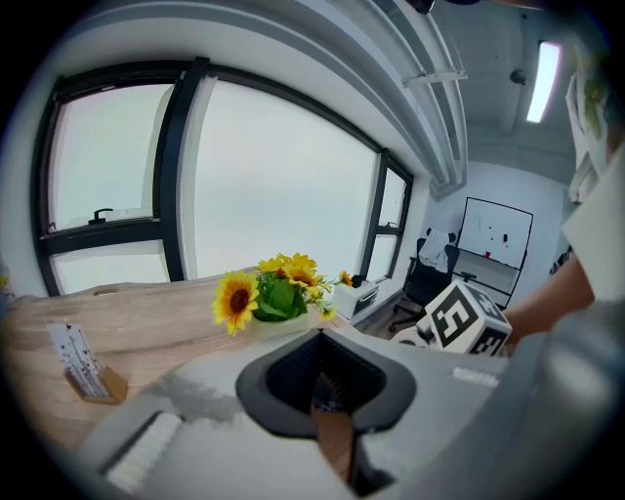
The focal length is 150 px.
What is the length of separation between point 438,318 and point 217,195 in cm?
94.1

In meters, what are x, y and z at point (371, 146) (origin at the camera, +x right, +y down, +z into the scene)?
(0.535, -0.978, 1.159)

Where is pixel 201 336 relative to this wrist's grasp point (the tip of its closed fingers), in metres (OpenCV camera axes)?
(-0.241, 0.123, 0.125)

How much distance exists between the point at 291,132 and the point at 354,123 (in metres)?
0.551

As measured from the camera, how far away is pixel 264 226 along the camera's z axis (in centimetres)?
88.0

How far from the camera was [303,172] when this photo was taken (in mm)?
913

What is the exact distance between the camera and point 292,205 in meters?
0.945

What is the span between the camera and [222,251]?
0.777 m

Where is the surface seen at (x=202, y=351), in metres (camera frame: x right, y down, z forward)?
(-0.210, 0.188, 0.205)

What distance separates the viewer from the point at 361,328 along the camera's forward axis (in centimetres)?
132.0

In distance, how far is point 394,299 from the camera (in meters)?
1.865

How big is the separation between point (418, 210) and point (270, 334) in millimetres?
2314

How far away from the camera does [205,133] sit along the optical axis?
532 mm

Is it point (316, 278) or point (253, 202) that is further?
point (253, 202)

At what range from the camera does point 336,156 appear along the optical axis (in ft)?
3.348

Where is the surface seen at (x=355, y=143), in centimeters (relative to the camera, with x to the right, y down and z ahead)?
(36.1, -94.4, 108.8)

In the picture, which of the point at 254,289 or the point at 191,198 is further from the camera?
the point at 191,198

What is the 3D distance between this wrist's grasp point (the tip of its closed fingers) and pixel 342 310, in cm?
126.8

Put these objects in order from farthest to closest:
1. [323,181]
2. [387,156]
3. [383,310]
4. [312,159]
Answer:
[383,310]
[387,156]
[323,181]
[312,159]

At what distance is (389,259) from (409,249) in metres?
0.339

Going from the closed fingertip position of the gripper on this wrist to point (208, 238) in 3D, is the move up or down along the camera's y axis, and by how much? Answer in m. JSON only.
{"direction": "up", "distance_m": 0.123}

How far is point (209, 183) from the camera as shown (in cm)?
63.5

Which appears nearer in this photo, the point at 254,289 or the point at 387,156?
the point at 254,289

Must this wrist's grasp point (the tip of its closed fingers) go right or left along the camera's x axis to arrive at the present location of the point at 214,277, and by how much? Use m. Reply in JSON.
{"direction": "left", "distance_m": 0.368}

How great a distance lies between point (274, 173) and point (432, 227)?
2.694 metres

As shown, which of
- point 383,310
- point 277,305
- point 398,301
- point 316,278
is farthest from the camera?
point 398,301

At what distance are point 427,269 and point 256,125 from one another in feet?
6.420
